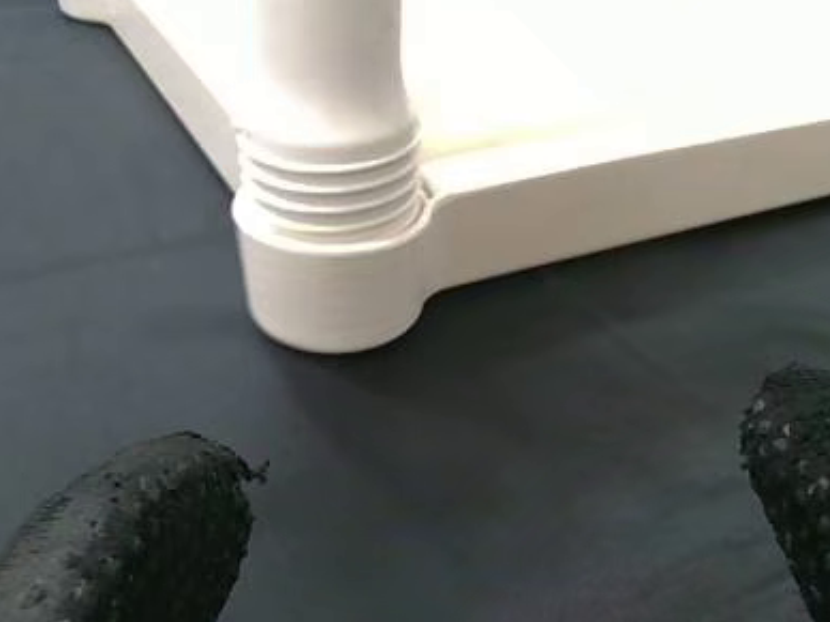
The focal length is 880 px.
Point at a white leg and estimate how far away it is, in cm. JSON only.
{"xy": [328, 210], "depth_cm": 20.5}
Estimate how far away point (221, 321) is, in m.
0.23
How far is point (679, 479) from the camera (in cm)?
19.8
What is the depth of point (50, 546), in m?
0.07
